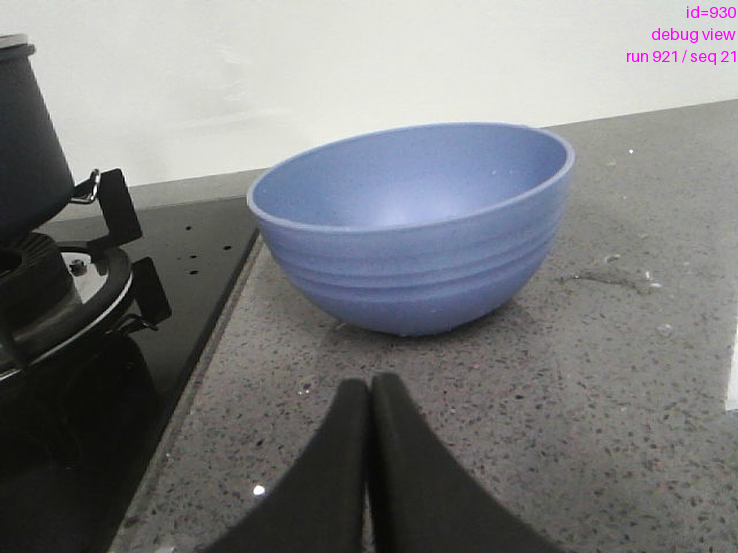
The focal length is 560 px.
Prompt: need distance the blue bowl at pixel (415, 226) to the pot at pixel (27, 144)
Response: about 8.1 inches

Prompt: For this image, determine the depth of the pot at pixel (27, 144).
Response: about 11.0 inches

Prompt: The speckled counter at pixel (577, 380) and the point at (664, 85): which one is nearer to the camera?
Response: the speckled counter at pixel (577, 380)

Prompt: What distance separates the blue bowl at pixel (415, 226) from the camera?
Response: about 8.0 inches

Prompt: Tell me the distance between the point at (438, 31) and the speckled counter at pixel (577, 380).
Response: about 16.1 inches

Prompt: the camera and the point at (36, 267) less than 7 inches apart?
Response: no

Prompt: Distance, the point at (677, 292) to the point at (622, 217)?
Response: about 3.7 inches

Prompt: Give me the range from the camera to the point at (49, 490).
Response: about 8.1 inches

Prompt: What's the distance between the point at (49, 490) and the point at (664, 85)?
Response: about 23.9 inches

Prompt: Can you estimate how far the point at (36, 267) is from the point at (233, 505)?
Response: about 7.7 inches

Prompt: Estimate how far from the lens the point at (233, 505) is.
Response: about 7.6 inches

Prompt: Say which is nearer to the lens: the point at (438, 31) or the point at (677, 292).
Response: the point at (677, 292)

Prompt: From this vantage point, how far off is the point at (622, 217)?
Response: about 13.9 inches

